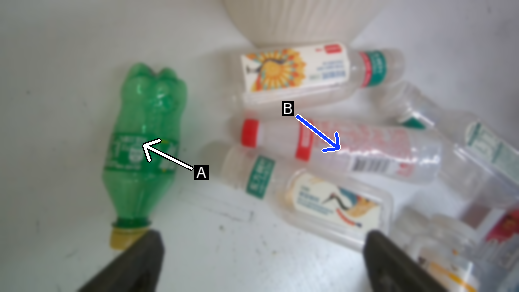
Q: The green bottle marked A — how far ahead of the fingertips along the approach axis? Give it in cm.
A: Approximately 9.7 cm
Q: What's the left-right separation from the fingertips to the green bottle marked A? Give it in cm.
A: Left: 10.4 cm
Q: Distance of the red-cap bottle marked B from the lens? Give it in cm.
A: Approximately 20.6 cm
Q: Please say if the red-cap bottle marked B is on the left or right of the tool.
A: Right
